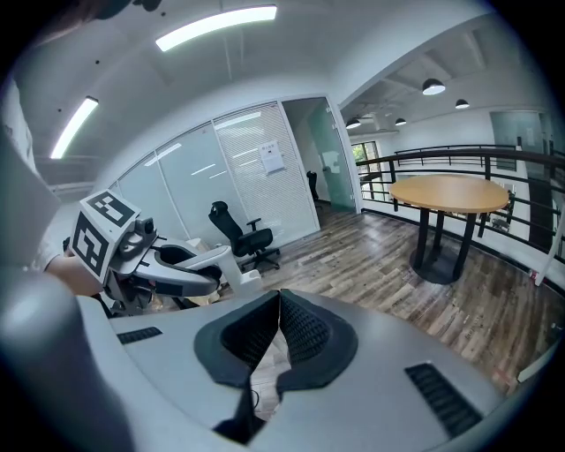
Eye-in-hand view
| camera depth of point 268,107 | 5.9 feet |
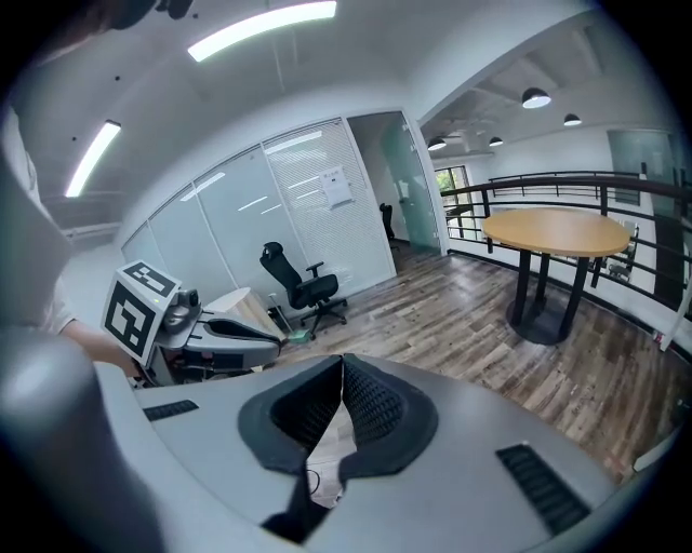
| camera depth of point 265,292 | 7.2 feet |
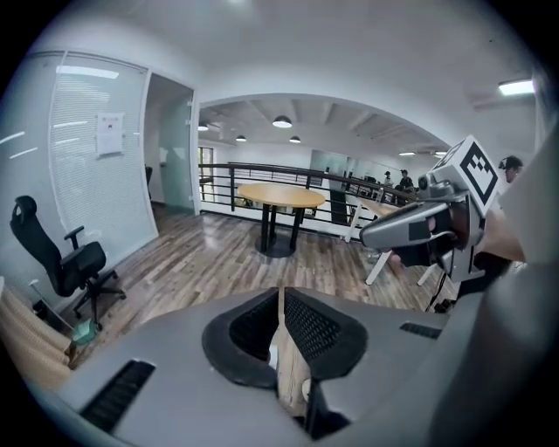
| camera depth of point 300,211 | 4.9 feet |
